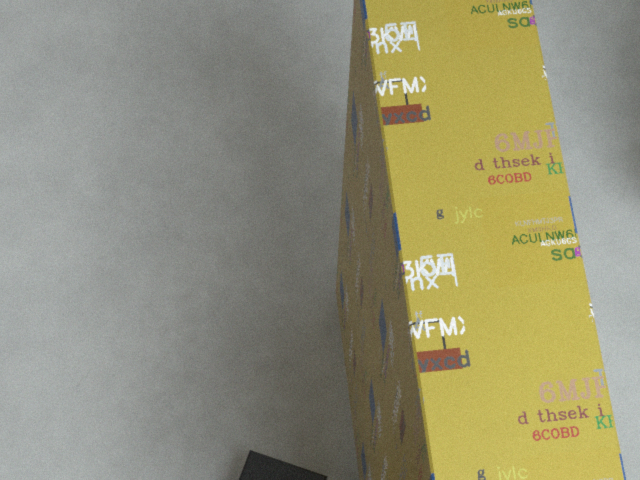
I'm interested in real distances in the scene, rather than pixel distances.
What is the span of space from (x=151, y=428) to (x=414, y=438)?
28.0cm

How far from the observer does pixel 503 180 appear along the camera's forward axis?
476 mm

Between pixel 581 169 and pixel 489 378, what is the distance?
0.357 m

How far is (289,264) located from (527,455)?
337mm

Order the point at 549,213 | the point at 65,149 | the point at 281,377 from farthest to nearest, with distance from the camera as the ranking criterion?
1. the point at 65,149
2. the point at 281,377
3. the point at 549,213

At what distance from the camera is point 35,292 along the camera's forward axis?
0.758m

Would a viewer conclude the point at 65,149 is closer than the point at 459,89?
No

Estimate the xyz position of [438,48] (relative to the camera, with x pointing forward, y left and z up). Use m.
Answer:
(0.494, -0.037, 0.060)

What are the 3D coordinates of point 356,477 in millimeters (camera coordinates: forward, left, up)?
(722, -17, -108)

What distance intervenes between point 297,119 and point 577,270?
0.353 m

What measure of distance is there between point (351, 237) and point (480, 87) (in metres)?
0.157

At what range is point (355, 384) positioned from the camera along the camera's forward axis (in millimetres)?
689

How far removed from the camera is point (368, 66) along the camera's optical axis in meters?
0.503

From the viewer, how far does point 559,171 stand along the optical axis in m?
0.477

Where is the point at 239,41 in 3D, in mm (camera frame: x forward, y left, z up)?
(817, 41, 102)

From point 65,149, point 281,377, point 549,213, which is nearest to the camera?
point 549,213

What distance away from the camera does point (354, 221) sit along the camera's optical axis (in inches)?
24.12

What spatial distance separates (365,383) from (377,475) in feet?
0.125

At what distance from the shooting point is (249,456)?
68.9 cm

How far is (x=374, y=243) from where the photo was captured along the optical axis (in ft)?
1.770

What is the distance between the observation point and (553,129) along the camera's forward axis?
1.585 ft

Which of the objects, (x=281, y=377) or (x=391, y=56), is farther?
(x=281, y=377)
